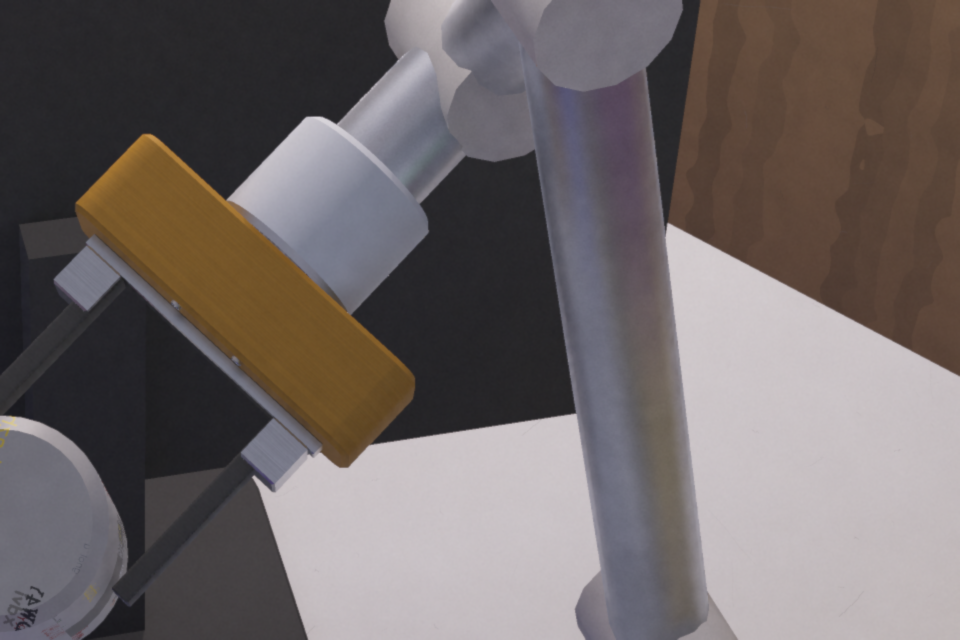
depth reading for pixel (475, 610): 1.7 meters
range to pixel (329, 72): 1.5 meters
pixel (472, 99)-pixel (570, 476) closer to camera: Pixel (472, 99)
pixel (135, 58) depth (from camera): 1.5 meters
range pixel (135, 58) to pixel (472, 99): 0.2 meters
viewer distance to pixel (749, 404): 1.9 meters
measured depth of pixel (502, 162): 1.6 meters
